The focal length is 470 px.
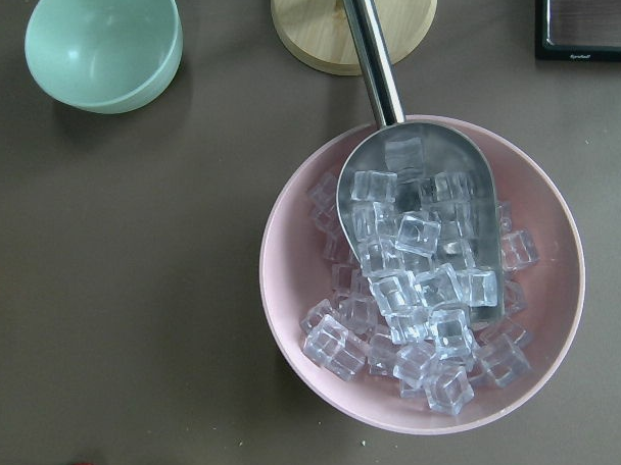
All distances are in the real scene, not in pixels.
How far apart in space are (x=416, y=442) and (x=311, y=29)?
360mm

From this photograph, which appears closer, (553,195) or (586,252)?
(553,195)

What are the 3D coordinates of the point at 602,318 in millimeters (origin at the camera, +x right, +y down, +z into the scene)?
(227, 67, 364)

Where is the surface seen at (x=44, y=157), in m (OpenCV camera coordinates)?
(-0.249, -0.070, 0.445)

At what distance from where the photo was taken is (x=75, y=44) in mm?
434

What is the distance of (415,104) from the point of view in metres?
0.41

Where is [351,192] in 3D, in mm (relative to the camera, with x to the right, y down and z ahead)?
(27, -27, 313)

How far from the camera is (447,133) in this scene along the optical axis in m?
0.29

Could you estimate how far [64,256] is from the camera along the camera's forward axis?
425 millimetres

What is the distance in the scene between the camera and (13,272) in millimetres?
428

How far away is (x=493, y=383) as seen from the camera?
29.9 centimetres

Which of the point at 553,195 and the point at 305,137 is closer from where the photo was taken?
the point at 553,195

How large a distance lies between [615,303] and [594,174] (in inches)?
4.12

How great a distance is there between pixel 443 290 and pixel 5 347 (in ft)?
1.24

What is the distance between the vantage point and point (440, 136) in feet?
0.96

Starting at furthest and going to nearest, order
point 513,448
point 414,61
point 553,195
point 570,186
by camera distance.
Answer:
1. point 414,61
2. point 570,186
3. point 513,448
4. point 553,195

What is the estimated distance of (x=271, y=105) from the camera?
1.402 feet

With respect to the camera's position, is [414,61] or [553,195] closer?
[553,195]

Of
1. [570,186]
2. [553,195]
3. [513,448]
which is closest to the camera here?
[553,195]

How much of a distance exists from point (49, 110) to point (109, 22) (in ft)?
0.33

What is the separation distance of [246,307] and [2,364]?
0.728 feet

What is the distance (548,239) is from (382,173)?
0.12 meters

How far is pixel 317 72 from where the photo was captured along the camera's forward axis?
0.43m
